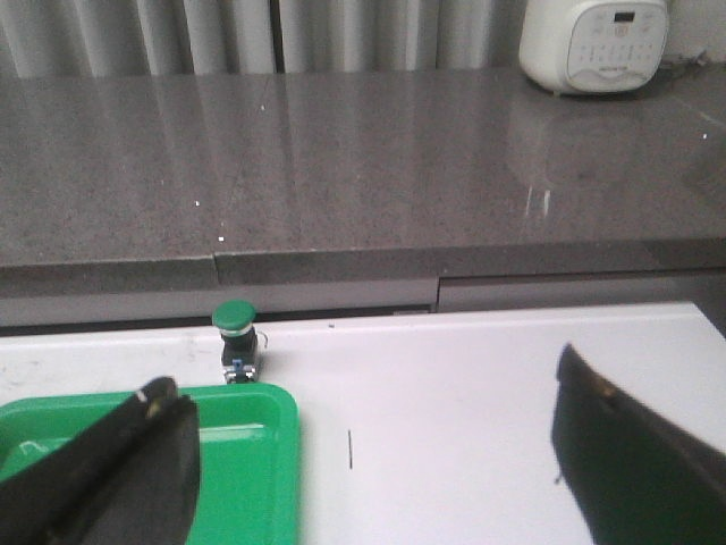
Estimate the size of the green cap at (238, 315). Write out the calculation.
True size ≈ 3.8 cm
Edge pixels: (212, 315), (254, 315)
Apparent size = 254 − 212 = 42 px
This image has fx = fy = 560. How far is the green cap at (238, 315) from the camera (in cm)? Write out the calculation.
Distance from the camera = focal length × true size ÷ apparent size = 560 × 3.8 ÷ 42 = 50.7 cm
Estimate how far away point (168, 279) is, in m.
0.557
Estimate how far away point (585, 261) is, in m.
0.578
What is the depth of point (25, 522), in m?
0.066
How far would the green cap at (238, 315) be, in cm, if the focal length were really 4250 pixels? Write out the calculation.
Distance from the camera = focal length × true size ÷ apparent size = 4250 × 3.8 ÷ 42 = 384.5 cm
